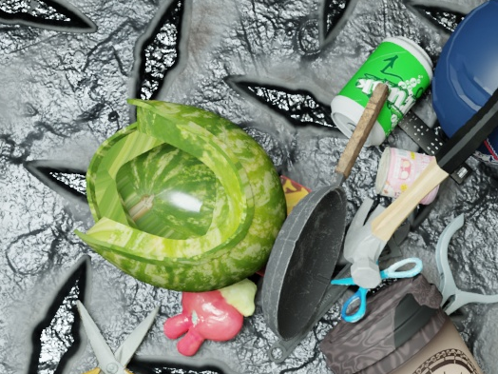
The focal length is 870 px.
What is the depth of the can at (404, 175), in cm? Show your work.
Opposite edges: (376, 173), (438, 185)
Actual size parallel to the image plane ≈ 8.6 cm
Apparent size = √((438 − 376)² + (185 − 173)²) = 63 px
Distance = focal length × actual size ÷ apparent size = 870 × 8.6 ÷ 63 = 118.8 cm
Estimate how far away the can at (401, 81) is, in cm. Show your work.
Opposite edges: (420, 46), (345, 135)
Actual size parallel to the image plane ≈ 15.9 cm
Apparent size = √((420 − 345)² + (135 − 46)²) = 116 px
Distance = focal length × actual size ÷ apparent size = 870 × 15.9 ÷ 116 = 119.2 cm
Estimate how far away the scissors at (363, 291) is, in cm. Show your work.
Opposite edges: (331, 284), (420, 259)
Actual size parallel to the image plane ≈ 12.0 cm
Apparent size = √((420 − 331)² + (284 − 259)²) = 92 px
Distance = focal length × actual size ÷ apparent size = 870 × 12.0 ÷ 92 = 113.5 cm
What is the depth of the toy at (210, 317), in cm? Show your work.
Opposite edges: (163, 328), (257, 289)
Actual size parallel to the image plane ≈ 13.2 cm
Apparent size = √((257 − 163)² + (328 − 289)²) = 102 px
Distance = focal length × actual size ÷ apparent size = 870 × 13.2 ÷ 102 = 112.6 cm
